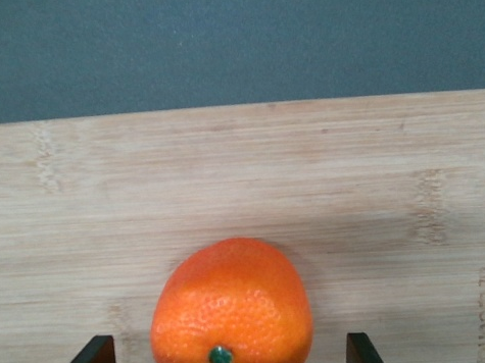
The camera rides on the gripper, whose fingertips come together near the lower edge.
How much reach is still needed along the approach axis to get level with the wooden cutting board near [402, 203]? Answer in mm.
Something like 30 millimeters.

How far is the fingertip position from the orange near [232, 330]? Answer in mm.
I'd put it at 26 millimeters.

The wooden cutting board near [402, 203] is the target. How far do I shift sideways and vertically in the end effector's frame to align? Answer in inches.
It's 3.1 inches to the right and 2.5 inches up.

